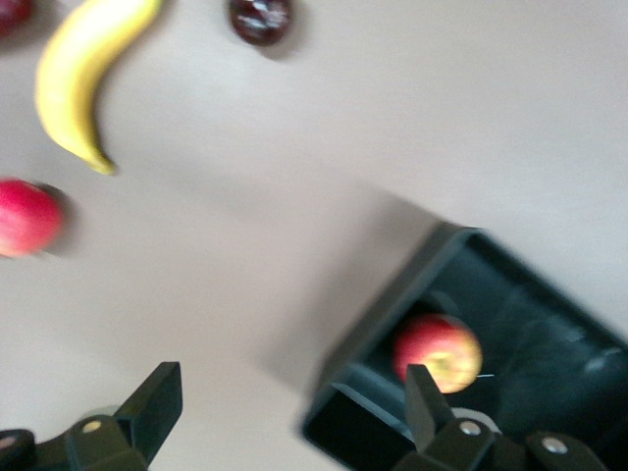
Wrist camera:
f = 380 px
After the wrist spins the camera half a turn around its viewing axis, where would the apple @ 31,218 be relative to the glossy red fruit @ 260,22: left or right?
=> Right
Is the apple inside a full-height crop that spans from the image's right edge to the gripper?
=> No
